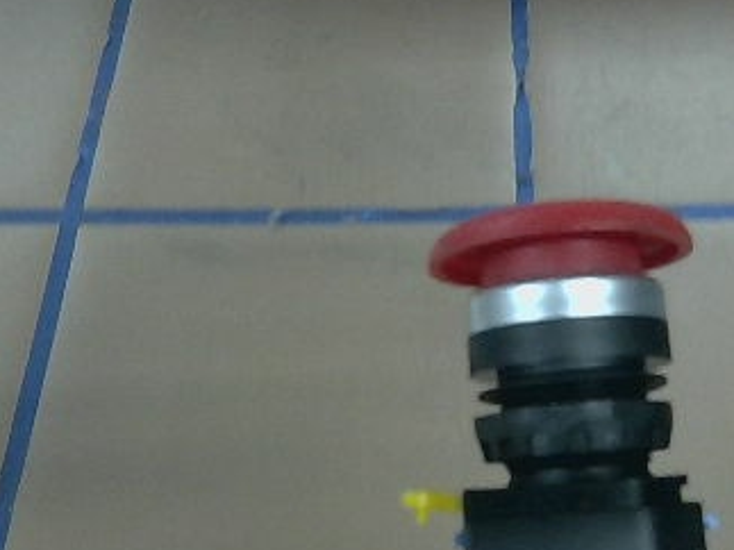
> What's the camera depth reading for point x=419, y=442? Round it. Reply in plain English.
The estimated depth of point x=419, y=442 from the camera is 19 inches.
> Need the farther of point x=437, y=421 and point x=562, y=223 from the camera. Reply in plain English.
Of point x=437, y=421 and point x=562, y=223, the camera is farther from point x=437, y=421.
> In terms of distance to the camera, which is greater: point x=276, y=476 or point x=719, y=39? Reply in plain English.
From the camera's viewpoint, the farther of point x=276, y=476 and point x=719, y=39 is point x=719, y=39.
